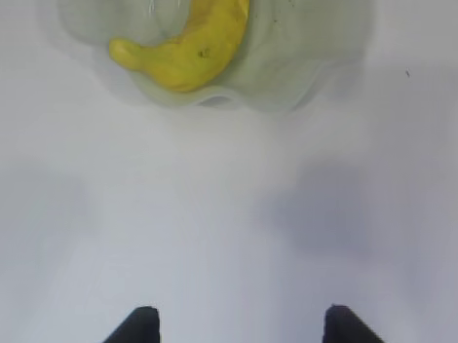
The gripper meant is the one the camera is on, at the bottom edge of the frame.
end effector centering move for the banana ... left: 3.1 cm; up: 6.6 cm
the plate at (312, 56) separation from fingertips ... 29.3 cm
